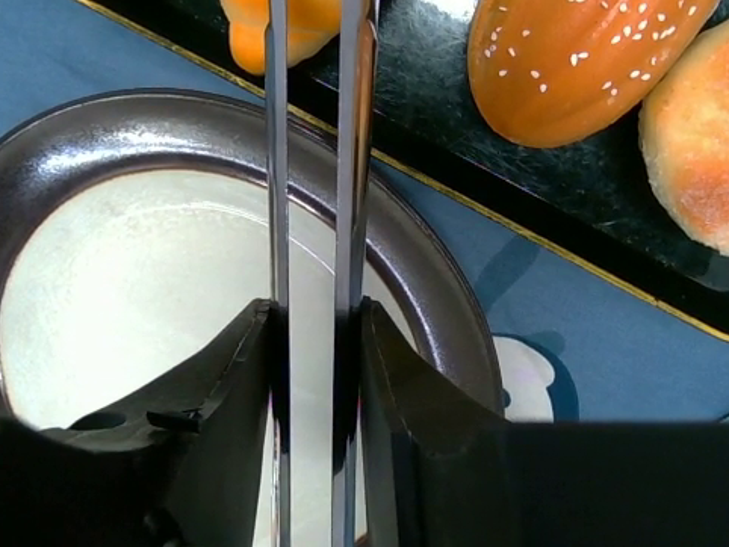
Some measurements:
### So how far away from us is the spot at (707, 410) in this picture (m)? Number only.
0.215

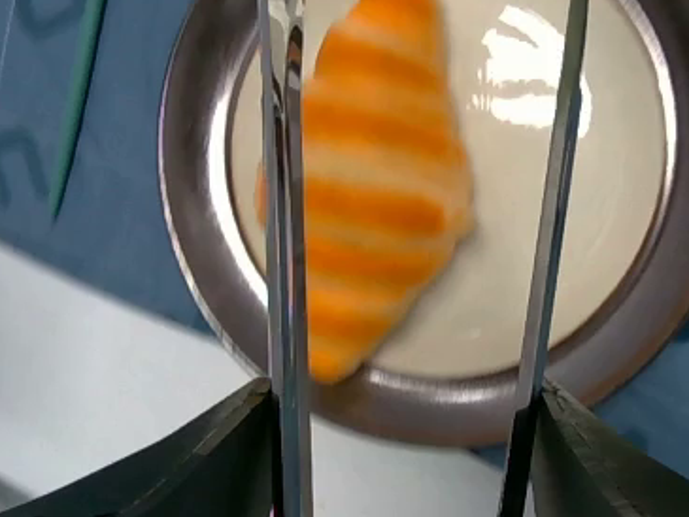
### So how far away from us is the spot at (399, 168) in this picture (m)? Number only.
0.253

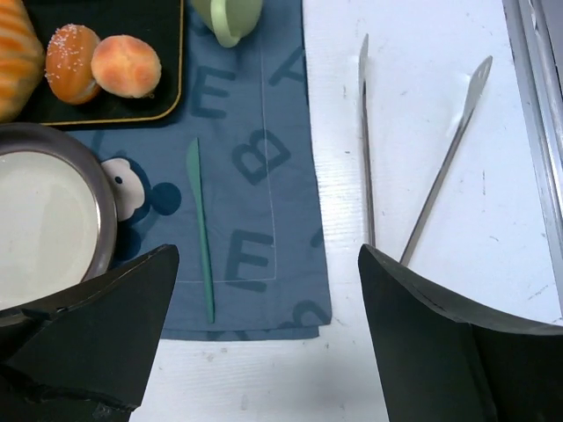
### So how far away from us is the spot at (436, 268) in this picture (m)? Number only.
0.338

